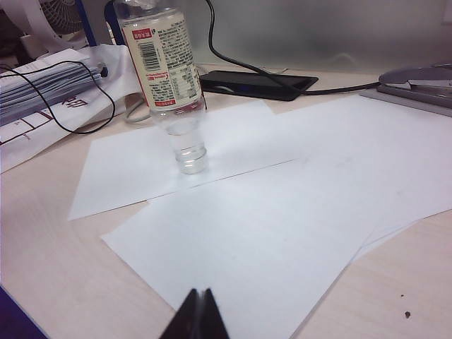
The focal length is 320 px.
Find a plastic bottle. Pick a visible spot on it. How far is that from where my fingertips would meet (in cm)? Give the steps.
Where the fingertips would meet: at (200, 293), depth ~ 9.6 cm
Plastic bottle: at (152, 24), depth ~ 30.3 cm
Ahead = object depth - fingertip depth = 30.3 - 9.6 = 20.7 cm
Right of the fingertips ~ -6.3 cm
Down from the fingertips ~ -17.2 cm
Total distance = sqrt(ahead**2 + right**2 + down**2) = sqrt(20.7**2 + (-6.3)**2 + (-17.2)**2) = 27.6 cm
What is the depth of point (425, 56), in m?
0.521
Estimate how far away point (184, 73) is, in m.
0.336
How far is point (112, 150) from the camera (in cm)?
49.7
